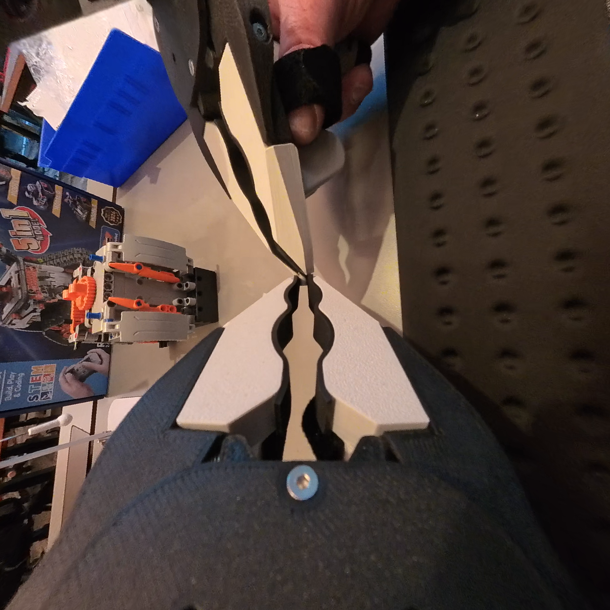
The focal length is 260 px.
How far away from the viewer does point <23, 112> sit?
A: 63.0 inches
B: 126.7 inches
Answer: B
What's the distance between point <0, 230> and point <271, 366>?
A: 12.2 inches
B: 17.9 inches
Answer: B
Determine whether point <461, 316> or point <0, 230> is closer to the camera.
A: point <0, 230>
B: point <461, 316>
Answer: B
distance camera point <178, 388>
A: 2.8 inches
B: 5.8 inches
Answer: A
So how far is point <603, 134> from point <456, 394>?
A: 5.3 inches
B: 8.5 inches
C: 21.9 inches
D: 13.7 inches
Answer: A
